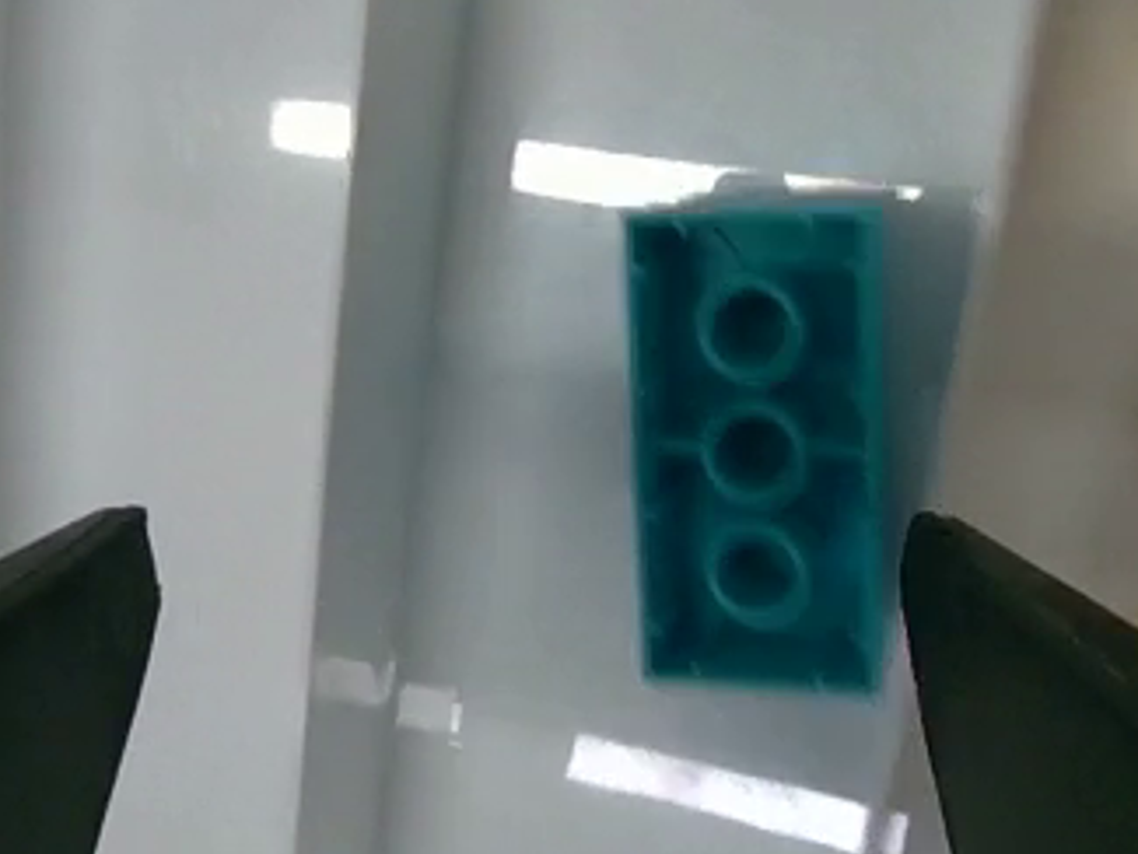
Estimate the actual length of the small teal lego at 761,432.
6.2 centimetres.
check: width of the small teal lego at 761,432 < 2 centimetres? Write 1 for yes and 0 for no.
0
Find the depth of the small teal lego at 761,432.
17.7 centimetres.
